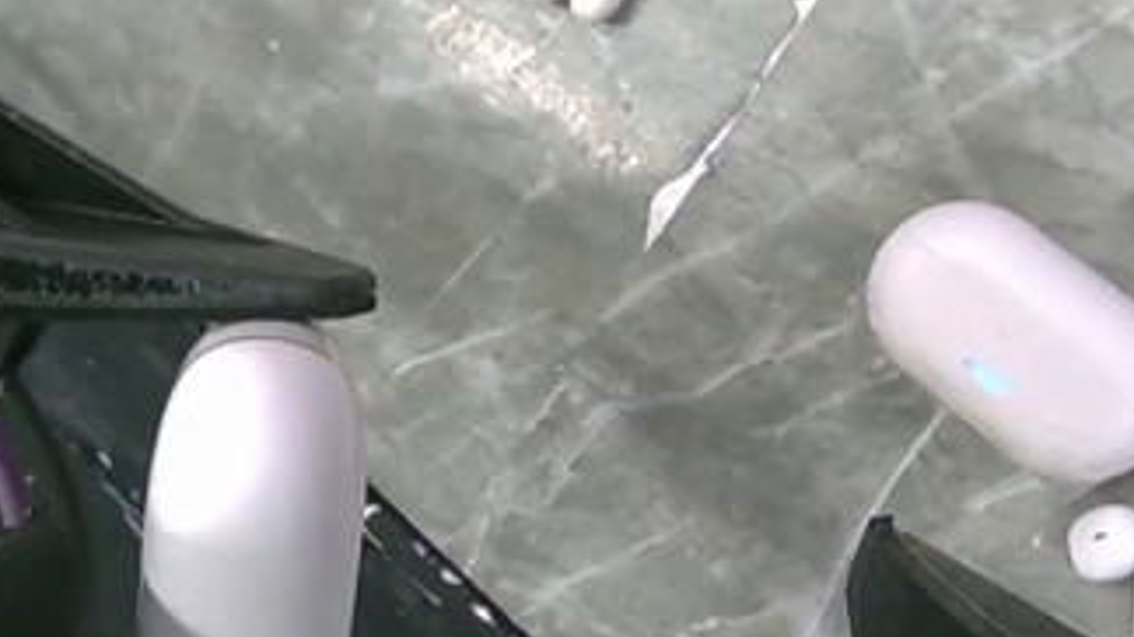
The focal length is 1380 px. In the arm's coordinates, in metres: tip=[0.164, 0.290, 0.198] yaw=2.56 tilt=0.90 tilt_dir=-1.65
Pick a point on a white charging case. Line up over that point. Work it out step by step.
White charging case: at (1013, 330)
Where the gripper would land: (923, 381)
Gap right in the picture ≈ 0.024 m
Gap up in the picture ≈ 0.014 m
Picture right, in the arm's axes = (cos(yaw), sin(yaw)) = (cos(2.56), sin(2.56)) = (-0.836, 0.549)
Picture up, in the arm's axes = (-sin(yaw), cos(yaw)) = (-0.549, -0.836)
Move = gap right × picture right + gap up × picture up = 0.024 × (-0.836, 0.549) + 0.014 × (-0.549, -0.836) = (-0.028, 0.001) m
Target = tip + move = (0.164, 0.290) + (-0.028, 0.001) = (0.136, 0.291) m
Length of the move = √((-0.028)² + 0.001²) = 0.028 m
Lined up to begin with (within 0.02 m)? 0.028 ≥ 0.02, so no
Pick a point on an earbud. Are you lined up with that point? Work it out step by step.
Earbud: at (1114, 540)
Where the gripper would land: (923, 381)
Gap right in the picture ≈ 0.043 m
Gap up in the picture ≈ -0.029 m
Picture right, in the arm's axes = (cos(yaw), sin(yaw)) = (cos(2.56), sin(2.56)) = (-0.836, 0.549)
Picture up, in the arm's axes = (-sin(yaw), cos(yaw)) = (-0.549, -0.836)
Move = gap right × picture right + gap up × picture up = 0.043 × (-0.836, 0.549) + (-0.029) × (-0.549, -0.836) = (-0.020, 0.048) m
Target = tip + move = (0.164, 0.290) + (-0.020, 0.048) = (0.144, 0.338) m
Length of the move = √((-0.020)² + 0.048²) = 0.052 m
Lined up (within 0.02 m)? 0.052 ≥ 0.02, so no
